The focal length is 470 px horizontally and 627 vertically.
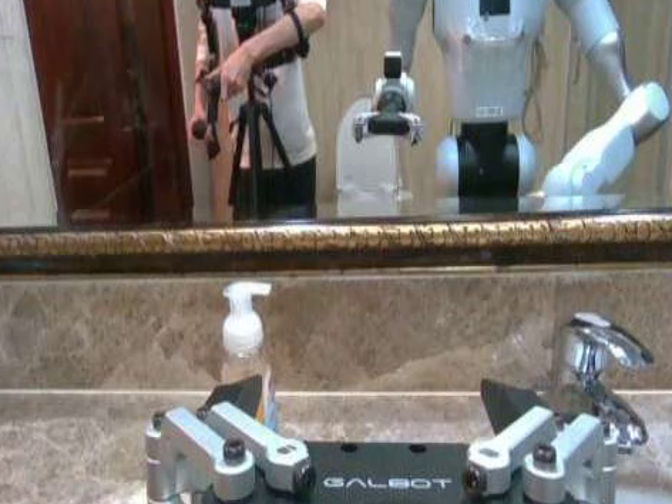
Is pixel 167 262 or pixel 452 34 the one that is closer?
pixel 167 262

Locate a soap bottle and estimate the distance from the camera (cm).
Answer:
(245, 336), 49.6 cm

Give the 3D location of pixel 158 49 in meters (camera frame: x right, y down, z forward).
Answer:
(-0.727, -0.627, 1.909)

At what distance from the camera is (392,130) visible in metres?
0.643

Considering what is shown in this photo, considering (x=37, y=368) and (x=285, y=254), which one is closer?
(x=285, y=254)

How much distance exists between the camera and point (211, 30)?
108.1 cm

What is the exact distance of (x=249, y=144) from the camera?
1145mm

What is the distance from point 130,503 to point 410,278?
361mm

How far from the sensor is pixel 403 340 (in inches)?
23.60

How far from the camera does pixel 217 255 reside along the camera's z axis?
59.1cm

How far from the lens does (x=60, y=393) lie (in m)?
0.663

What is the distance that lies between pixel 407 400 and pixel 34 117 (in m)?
1.152

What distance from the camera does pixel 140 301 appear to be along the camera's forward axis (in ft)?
2.038

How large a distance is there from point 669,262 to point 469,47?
37.2cm

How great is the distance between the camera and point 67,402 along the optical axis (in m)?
0.644

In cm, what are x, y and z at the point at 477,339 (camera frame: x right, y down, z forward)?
(18.0, 8.3, 58.7)

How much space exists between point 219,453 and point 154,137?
6.696 ft
